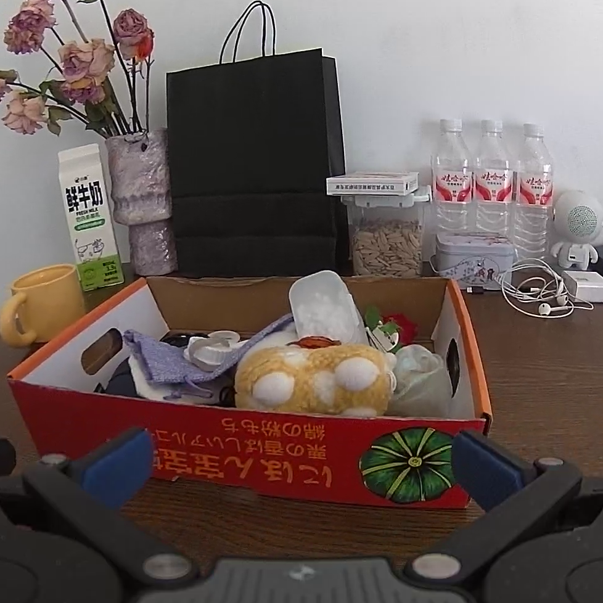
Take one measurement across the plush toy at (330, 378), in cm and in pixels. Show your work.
Actual span ≈ 9.9 cm
Endpoints: (236, 372), (394, 383)
Span in the image = √((394 − 236)² + (383 − 372)²) = 158 px
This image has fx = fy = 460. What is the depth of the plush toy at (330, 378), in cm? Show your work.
Distance = focal length × actual span / span in the image = 460 × 9.9 / 158 = 28.8 cm
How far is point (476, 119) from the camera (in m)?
0.611
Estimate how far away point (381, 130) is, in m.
0.658
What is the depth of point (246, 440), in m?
0.256
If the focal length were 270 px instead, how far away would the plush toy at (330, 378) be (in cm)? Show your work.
Distance = focal length × actual span / span in the image = 270 × 9.9 / 158 = 16.9 cm
